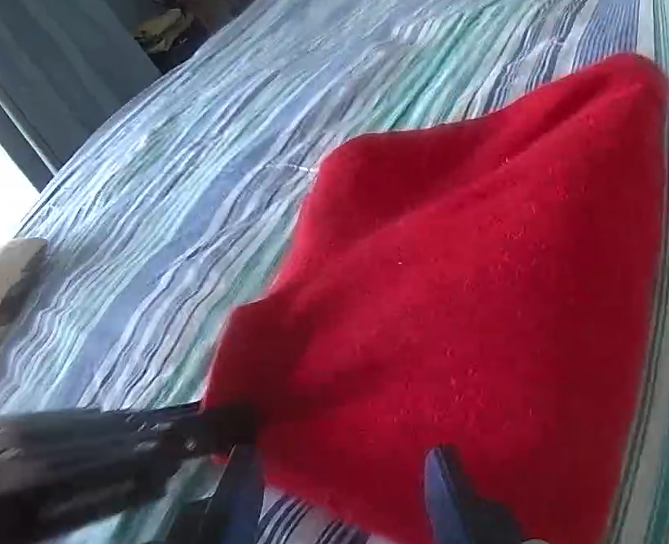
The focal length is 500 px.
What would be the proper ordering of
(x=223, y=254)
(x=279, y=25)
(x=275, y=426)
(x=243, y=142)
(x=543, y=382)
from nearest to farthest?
(x=543, y=382), (x=275, y=426), (x=223, y=254), (x=243, y=142), (x=279, y=25)

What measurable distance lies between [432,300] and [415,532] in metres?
0.08

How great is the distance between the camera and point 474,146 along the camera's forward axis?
260 mm

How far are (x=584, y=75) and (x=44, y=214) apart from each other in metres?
0.80

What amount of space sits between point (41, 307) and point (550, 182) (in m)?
0.47

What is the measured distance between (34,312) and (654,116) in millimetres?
534

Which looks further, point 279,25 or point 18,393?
point 279,25

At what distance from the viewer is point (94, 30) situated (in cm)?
163.5

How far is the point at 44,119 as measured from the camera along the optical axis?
161.3 cm

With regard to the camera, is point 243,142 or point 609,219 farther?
point 243,142

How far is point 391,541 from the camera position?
14.3cm

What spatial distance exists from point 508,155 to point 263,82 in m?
0.46

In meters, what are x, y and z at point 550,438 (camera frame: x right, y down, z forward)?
(0.065, 0.048, 0.134)

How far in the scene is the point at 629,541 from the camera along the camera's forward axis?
4.48 inches

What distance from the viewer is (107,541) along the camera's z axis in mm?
201

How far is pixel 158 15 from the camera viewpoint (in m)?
1.93

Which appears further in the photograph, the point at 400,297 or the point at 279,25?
the point at 279,25

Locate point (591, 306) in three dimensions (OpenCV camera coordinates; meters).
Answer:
(0.087, 0.010, 0.154)

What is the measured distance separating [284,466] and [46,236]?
2.015 feet

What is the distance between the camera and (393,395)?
16.7 centimetres

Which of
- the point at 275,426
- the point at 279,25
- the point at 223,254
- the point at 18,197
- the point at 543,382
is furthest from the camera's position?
the point at 18,197

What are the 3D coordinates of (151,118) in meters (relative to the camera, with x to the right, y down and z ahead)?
(-0.316, -0.274, 0.809)

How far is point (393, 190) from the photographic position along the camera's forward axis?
260mm
